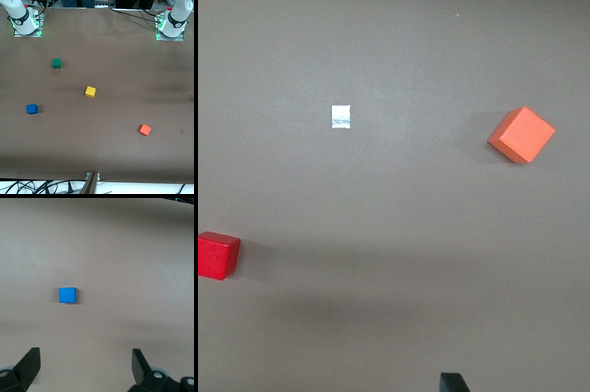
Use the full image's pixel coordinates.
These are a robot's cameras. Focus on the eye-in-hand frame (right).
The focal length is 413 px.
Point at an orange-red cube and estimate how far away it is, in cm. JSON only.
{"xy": [522, 134], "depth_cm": 49.2}
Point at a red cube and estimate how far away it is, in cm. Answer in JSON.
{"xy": [213, 255], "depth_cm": 52.7}
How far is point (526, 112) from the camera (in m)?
0.486
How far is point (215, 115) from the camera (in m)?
0.549
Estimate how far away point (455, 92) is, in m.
0.533
